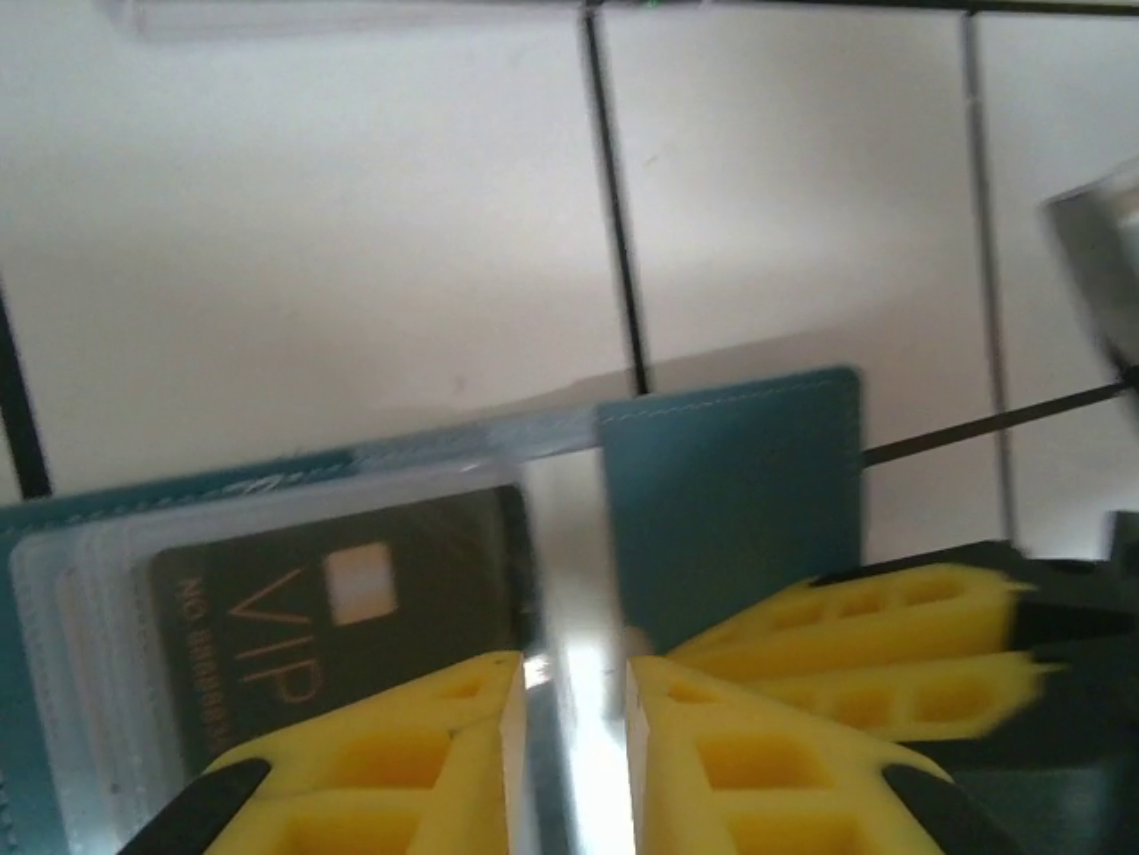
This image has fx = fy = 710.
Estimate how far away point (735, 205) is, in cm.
14.3
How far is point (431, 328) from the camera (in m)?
0.121
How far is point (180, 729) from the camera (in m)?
0.099
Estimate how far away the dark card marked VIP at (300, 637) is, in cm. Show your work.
Physical size ≈ 5.1 cm
Edges: (168, 663), (513, 597)
Size in the image = √((513 − 168)² + (663 − 597)²) = 351 px
Distance from the camera = focal length × physical size ÷ size in the image = 710 × 5.1 ÷ 351 = 10.3 cm
